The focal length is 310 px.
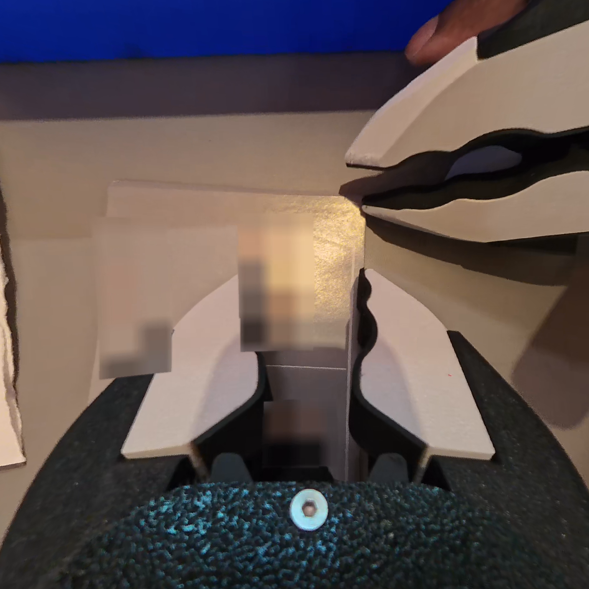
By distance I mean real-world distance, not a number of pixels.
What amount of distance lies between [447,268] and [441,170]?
50mm

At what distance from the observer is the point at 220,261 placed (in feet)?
0.51

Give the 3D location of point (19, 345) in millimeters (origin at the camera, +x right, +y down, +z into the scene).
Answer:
(-131, 25, 158)

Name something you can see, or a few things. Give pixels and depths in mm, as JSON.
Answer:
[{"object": "grey instruction booklet", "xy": [336, 233], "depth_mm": 154}, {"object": "beige table", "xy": [185, 154], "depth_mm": 161}]

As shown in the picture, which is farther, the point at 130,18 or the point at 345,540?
the point at 130,18

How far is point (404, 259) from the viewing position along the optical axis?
0.501 feet

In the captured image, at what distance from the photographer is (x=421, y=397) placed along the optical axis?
0.07m

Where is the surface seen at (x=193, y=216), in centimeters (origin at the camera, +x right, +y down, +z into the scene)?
(-4.9, -3.9, 15.8)

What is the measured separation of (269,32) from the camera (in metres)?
0.15

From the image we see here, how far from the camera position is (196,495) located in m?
0.05

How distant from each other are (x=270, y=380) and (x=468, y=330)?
0.333 ft

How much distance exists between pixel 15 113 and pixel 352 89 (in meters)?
0.17

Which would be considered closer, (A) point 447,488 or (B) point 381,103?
(A) point 447,488

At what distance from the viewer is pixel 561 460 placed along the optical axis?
5.6 centimetres

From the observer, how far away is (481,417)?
0.06 meters

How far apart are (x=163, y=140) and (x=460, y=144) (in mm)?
139

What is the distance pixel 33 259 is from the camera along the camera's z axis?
0.16 meters
